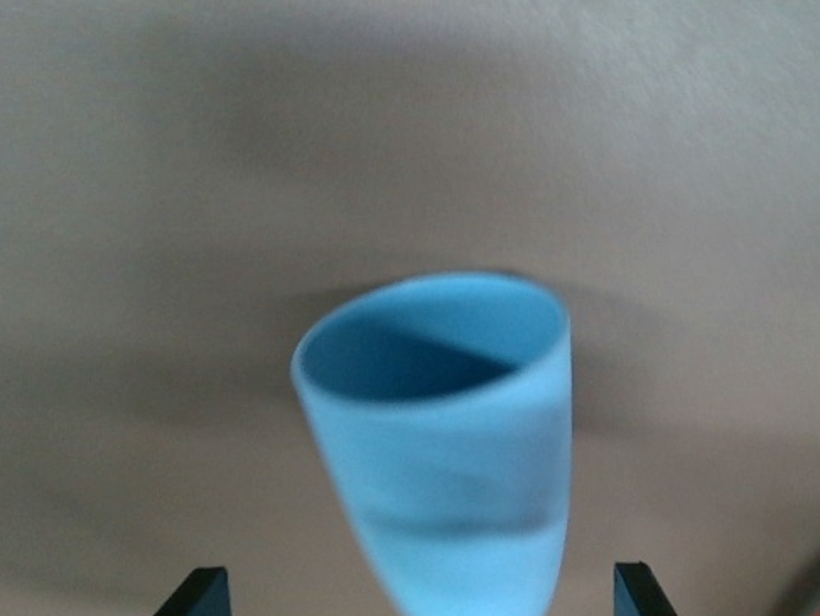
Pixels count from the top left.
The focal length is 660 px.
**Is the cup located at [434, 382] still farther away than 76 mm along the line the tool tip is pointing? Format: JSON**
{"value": false}

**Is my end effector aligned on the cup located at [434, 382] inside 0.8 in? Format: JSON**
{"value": false}

